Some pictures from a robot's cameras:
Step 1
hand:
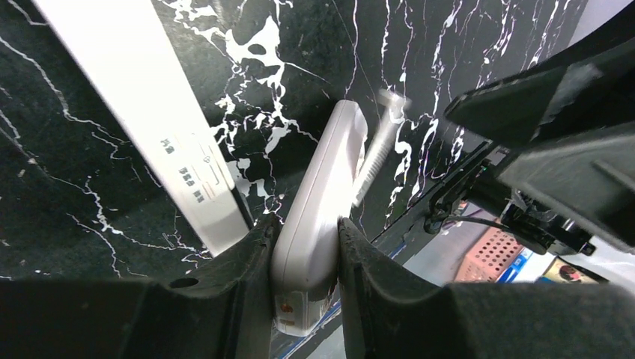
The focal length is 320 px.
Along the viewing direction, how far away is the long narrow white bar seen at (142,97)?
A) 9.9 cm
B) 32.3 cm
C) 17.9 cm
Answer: A
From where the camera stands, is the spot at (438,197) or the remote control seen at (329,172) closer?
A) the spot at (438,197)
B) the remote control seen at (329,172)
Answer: B
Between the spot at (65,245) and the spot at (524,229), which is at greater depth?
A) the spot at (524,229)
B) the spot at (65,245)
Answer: A
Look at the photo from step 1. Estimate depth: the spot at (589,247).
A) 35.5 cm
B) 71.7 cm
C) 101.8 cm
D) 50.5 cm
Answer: A
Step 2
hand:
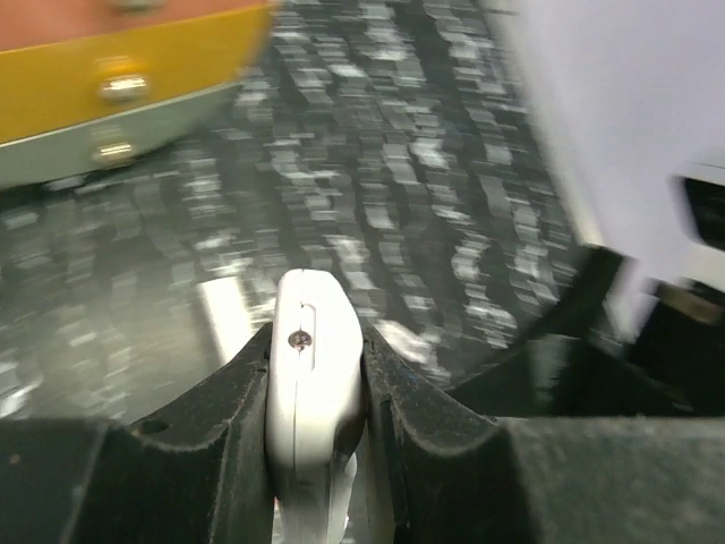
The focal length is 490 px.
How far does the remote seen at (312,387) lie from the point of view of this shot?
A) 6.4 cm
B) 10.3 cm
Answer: B
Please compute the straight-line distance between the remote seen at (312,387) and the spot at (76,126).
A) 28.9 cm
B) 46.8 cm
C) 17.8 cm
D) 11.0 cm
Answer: A
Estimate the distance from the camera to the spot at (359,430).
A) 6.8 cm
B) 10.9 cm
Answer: B
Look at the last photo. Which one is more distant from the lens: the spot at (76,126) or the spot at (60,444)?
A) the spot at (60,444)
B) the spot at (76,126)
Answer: B
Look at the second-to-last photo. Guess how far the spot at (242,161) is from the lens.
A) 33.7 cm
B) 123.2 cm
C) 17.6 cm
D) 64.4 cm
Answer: C
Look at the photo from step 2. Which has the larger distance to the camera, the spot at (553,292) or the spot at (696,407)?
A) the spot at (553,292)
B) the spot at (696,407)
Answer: A
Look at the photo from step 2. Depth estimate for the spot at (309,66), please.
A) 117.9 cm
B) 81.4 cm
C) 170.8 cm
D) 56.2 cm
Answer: D
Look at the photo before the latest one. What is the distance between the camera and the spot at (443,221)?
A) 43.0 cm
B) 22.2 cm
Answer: A
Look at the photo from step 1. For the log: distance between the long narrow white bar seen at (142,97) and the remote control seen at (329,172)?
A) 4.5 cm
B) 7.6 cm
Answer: B
